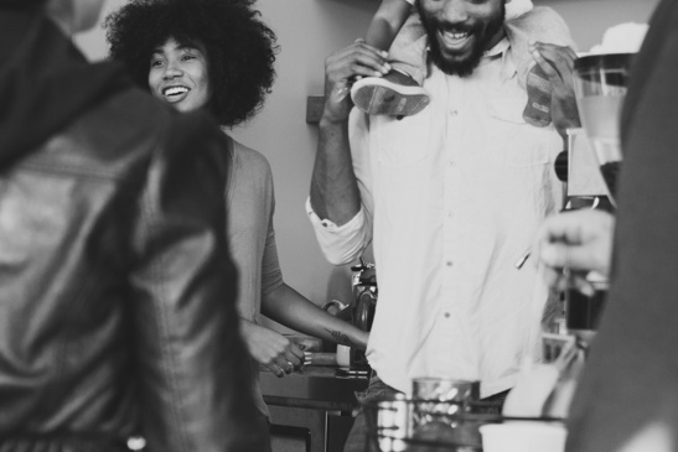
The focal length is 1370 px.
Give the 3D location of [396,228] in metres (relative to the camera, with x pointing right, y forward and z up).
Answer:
(0.12, 3.01, -0.01)

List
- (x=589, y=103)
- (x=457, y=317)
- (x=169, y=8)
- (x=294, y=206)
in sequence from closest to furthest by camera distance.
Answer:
(x=589, y=103), (x=457, y=317), (x=169, y=8), (x=294, y=206)

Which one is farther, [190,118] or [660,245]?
[190,118]

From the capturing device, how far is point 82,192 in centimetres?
126

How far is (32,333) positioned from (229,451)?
0.22 m

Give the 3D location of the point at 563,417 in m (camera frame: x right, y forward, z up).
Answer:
(0.27, 1.68, -0.23)

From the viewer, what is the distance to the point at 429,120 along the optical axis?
3025 millimetres

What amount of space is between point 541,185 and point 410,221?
11.4 inches

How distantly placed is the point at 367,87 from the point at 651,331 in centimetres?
194

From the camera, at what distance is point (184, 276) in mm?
1269

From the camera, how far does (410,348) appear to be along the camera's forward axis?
2.95 m

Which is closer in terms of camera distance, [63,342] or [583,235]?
[63,342]

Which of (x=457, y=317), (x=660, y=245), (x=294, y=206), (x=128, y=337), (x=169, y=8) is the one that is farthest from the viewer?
(x=294, y=206)

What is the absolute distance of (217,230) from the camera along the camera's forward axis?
1.30 metres

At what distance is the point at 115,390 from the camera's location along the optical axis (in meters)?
1.30

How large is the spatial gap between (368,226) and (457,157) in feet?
1.54

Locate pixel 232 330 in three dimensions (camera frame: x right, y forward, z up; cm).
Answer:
(-10, 132, -10)

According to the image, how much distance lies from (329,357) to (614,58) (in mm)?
2869

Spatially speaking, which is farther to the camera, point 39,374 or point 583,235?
point 583,235

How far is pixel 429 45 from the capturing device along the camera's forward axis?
308 cm

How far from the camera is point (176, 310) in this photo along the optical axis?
49.9 inches

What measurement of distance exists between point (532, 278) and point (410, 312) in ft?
0.88

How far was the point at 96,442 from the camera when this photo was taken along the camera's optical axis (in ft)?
4.21
